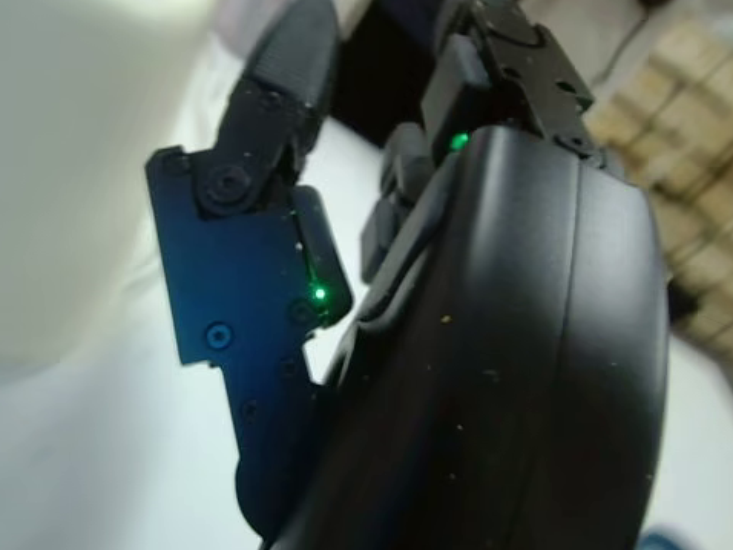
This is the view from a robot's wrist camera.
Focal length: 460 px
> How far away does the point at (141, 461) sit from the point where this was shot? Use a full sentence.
The point at (141, 461) is at a depth of 19.5 cm.
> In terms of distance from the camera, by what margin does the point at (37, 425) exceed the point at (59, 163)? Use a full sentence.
The depth of the point at (37, 425) exceeds that of the point at (59, 163) by 5.5 cm.
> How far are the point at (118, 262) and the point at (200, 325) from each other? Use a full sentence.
The 3D distance between the point at (118, 262) and the point at (200, 325) comes to 13.2 cm.
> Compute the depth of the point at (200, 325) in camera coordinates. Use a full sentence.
From the lens, the point at (200, 325) is about 7.4 cm away.
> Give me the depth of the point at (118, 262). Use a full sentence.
By my estimate, the point at (118, 262) is 18.2 cm from the camera.
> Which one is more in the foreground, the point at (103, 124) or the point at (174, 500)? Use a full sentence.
Measured from the camera, the closer of the point at (103, 124) and the point at (174, 500) is the point at (103, 124).
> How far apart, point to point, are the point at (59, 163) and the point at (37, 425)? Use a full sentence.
Going straight from the point at (59, 163) to the point at (37, 425) covers 11.6 cm.
